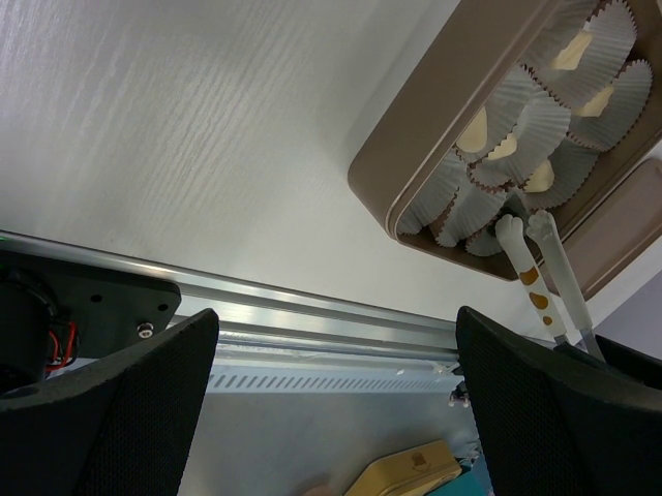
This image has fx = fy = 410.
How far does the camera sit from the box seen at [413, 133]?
Looks like 229 millimetres.
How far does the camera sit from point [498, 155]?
Looks like 296 millimetres.
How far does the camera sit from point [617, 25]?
Looks like 250 millimetres.
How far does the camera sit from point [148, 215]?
Looks like 231 millimetres.
